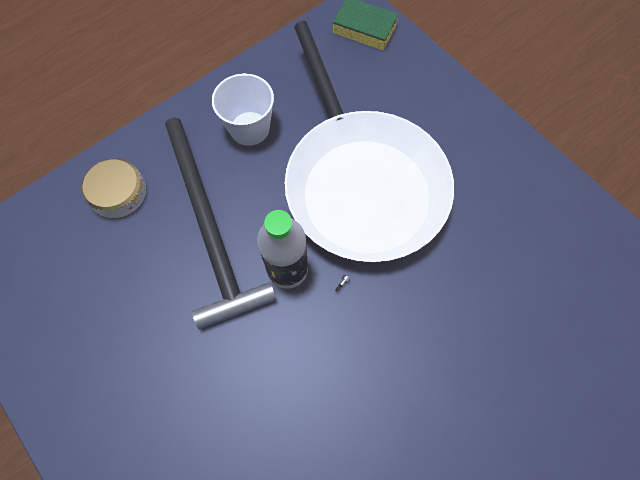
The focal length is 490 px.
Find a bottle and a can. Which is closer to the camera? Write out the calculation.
Bottle: at (283, 249), depth ≈ 56.9 cm
Can: at (113, 188), depth ≈ 70.8 cm
Comparison: 56.9 < 70.8
Closer to the camera: bottle
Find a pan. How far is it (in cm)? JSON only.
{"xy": [366, 178], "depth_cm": 74.8}
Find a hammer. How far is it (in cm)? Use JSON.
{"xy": [213, 242], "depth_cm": 68.8}
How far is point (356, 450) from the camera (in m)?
0.61
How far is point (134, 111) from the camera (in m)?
1.52
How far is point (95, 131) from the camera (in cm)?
149.7
